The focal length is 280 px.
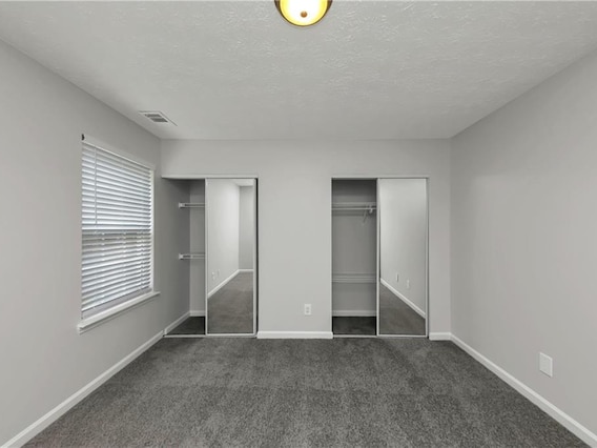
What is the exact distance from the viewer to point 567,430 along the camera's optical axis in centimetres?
183

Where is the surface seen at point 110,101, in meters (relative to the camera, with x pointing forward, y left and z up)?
(2.47, 1.61, 1.05)

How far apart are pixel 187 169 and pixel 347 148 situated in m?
1.97

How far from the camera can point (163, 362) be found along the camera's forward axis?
2845 mm

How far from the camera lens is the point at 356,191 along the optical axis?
404cm

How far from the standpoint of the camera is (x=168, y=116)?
9.06 feet

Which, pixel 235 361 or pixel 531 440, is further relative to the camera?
pixel 235 361

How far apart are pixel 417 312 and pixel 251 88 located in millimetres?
3094

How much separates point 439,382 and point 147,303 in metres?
3.02

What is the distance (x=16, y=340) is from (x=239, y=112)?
2264 mm

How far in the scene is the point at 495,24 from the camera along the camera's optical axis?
1.46 m

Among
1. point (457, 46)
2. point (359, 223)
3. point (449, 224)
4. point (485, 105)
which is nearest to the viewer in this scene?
point (457, 46)

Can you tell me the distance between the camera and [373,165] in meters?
3.43

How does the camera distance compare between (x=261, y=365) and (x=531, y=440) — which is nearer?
(x=531, y=440)

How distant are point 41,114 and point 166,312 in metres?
2.46

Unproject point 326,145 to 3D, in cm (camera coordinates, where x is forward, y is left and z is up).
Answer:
(345, -35, 96)

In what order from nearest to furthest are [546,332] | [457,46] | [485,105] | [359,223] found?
1. [457,46]
2. [546,332]
3. [485,105]
4. [359,223]

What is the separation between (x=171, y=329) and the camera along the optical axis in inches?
144

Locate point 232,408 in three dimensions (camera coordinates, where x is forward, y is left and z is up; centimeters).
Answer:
(212, 49, -137)

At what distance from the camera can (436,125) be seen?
2950mm

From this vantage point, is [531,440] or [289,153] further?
[289,153]

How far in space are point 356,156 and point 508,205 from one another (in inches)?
65.1

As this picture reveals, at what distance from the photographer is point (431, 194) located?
11.2ft
